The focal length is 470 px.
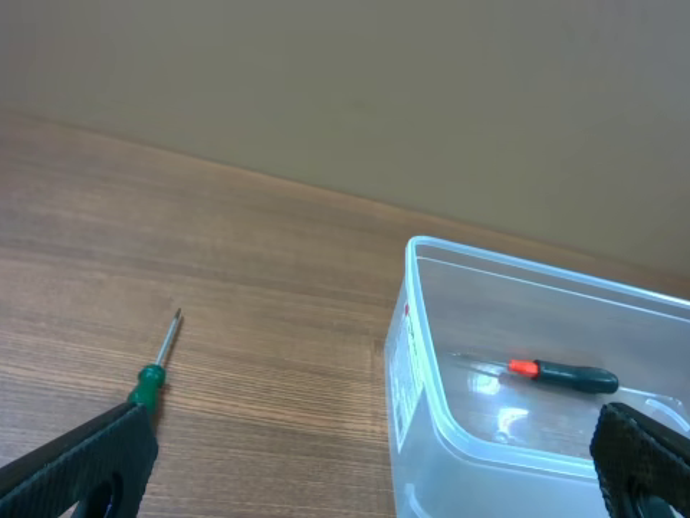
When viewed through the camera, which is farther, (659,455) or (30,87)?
(30,87)

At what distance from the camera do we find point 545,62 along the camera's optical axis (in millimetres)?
529

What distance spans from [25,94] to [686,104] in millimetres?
796

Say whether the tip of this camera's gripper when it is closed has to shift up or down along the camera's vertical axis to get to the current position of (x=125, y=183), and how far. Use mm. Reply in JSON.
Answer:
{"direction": "up", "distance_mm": 112}

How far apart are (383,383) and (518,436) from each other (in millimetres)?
104

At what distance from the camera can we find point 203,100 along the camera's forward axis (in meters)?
0.566

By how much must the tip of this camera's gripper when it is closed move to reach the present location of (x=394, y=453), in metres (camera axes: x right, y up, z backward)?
(0.024, -0.082, -0.182)

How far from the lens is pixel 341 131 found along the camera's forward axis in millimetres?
581

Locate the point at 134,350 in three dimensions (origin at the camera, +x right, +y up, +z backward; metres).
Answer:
(-0.137, -0.060, -0.315)

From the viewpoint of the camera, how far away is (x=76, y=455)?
7.5 centimetres

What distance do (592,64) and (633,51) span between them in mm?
47

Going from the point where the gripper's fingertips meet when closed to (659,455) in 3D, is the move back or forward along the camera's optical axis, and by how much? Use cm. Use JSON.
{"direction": "back", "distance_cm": 2.4}

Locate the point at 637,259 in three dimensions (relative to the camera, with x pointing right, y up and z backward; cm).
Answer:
(43.8, -0.1, -66.7)

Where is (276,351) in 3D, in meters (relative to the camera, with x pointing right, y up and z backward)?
(-0.049, -0.068, -0.345)

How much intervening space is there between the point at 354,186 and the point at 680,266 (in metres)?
0.512

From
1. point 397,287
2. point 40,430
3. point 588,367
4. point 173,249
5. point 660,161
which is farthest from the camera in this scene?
point 660,161

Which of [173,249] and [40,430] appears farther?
[173,249]

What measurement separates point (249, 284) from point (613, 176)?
499 mm

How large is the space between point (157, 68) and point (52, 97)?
0.434 ft

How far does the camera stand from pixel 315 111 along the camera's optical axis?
0.569m

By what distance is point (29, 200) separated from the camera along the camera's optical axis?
1.407 feet

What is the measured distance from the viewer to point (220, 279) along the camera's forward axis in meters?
0.400

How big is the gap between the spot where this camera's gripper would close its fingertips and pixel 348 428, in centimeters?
22.1

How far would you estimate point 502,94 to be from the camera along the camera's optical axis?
1.803ft

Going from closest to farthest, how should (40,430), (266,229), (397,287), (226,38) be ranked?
(40,430)
(397,287)
(266,229)
(226,38)

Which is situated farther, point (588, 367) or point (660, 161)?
point (660, 161)

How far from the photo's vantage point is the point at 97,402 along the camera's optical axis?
27.7cm
